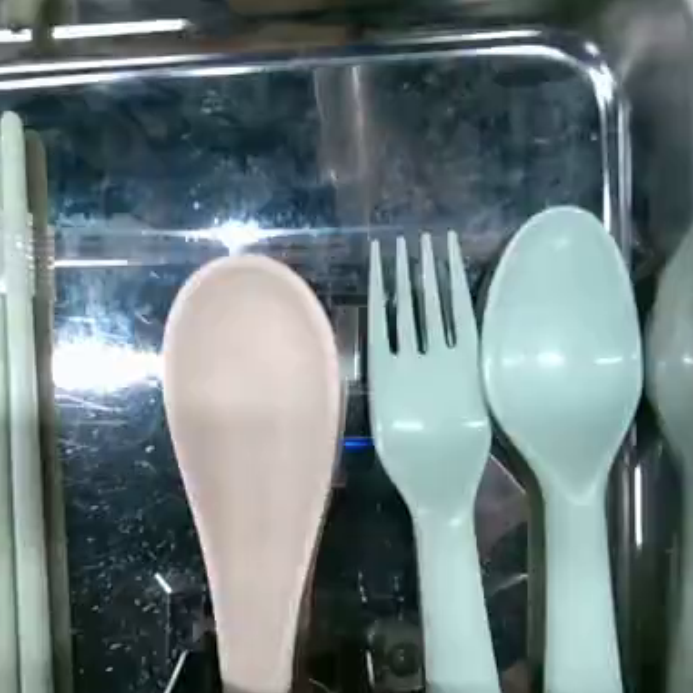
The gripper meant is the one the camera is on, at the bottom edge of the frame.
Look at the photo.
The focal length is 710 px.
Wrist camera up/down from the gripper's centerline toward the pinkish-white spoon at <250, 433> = up
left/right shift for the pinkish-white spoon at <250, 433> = left 5 millimetres
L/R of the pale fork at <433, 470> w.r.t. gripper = right
